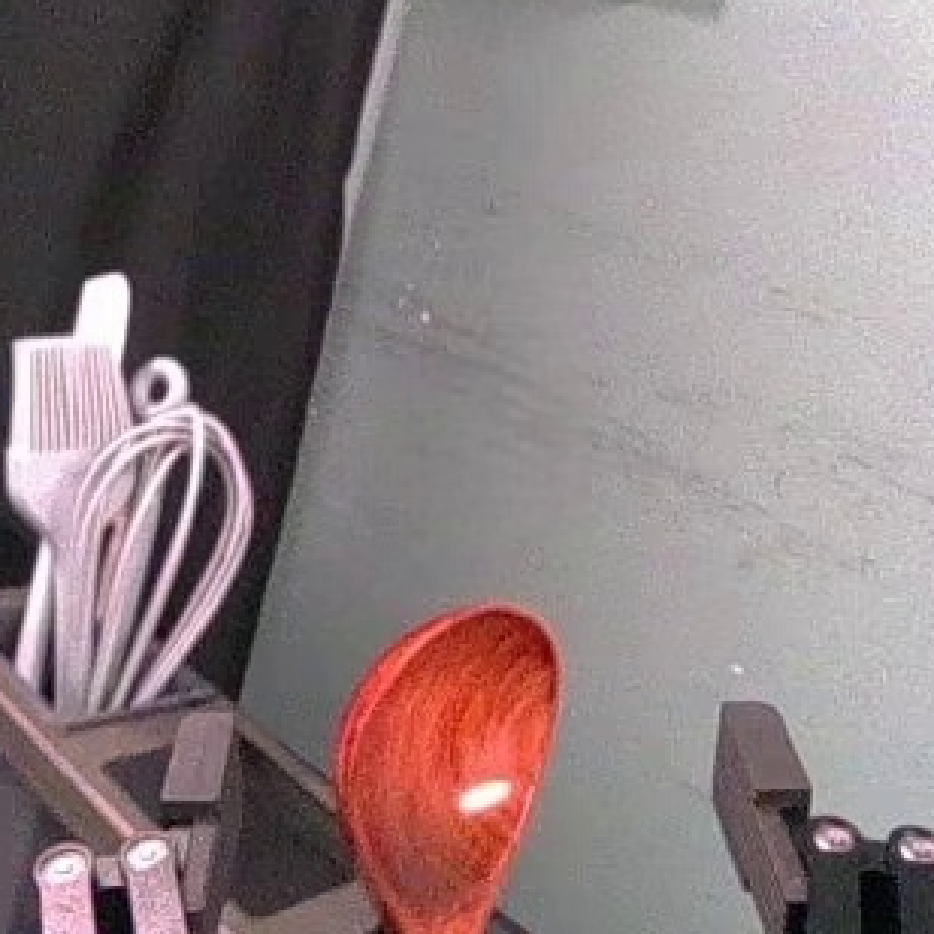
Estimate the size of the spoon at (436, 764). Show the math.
Actual size ≈ 6.9 cm
Edge pixels: (384, 923), (490, 604)
Size in the image = √((490 − 384)² + (923 − 604)²) = 336 px
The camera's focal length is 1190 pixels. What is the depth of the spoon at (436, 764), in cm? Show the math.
Distance = focal length × actual size ÷ size in the image = 1190 × 6.9 ÷ 336 = 24.4 cm
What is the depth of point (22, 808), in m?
0.307
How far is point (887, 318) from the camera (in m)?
0.731
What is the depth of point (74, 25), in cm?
85.8
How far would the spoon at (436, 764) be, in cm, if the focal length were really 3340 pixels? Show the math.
Distance = focal length × actual size ÷ size in the image = 3340 × 6.9 ÷ 336 = 68.6 cm
